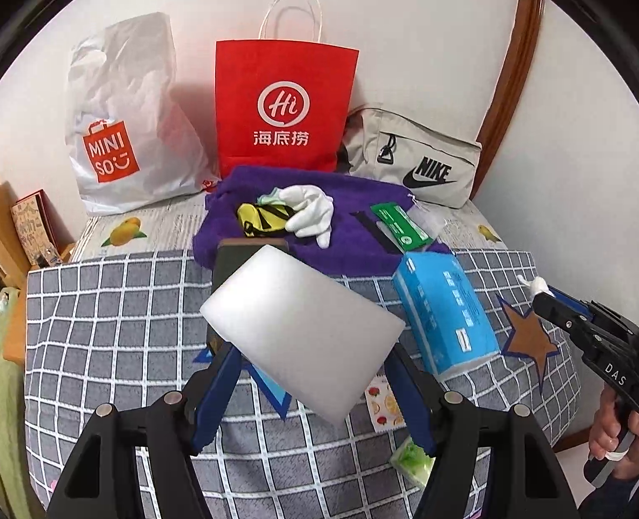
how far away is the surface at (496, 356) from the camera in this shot about 28.3 centimetres
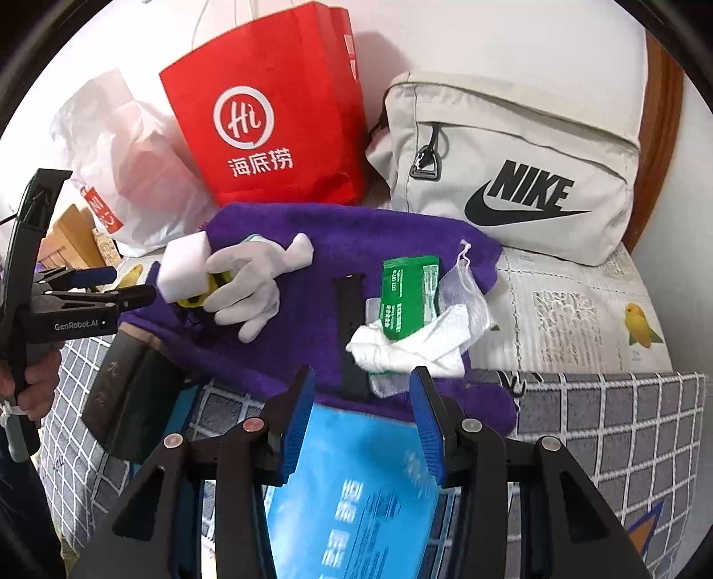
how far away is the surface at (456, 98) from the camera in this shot about 20.6 centimetres
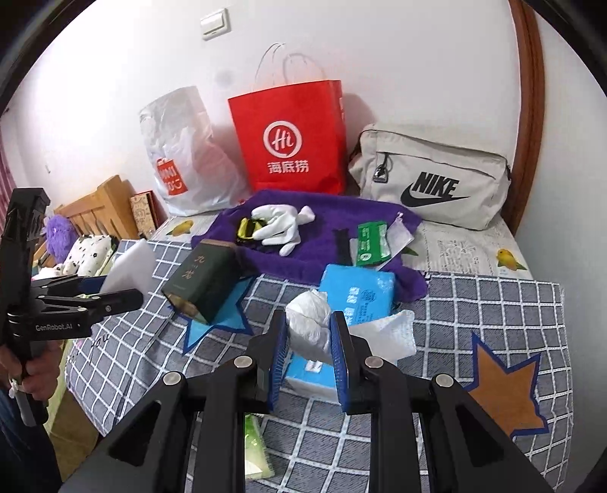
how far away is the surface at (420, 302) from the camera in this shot about 29.4 centimetres
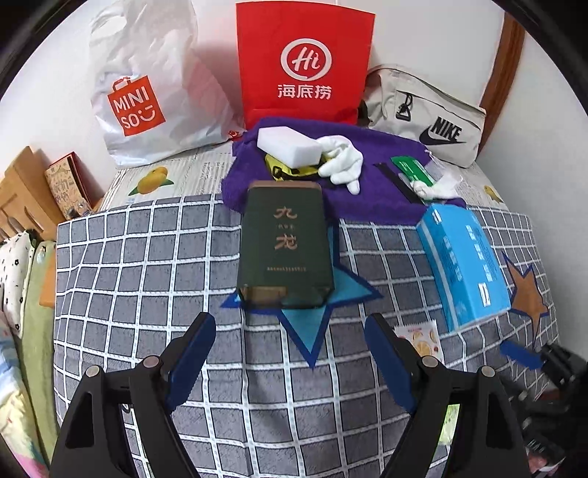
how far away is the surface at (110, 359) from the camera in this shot about 17.2 centimetres
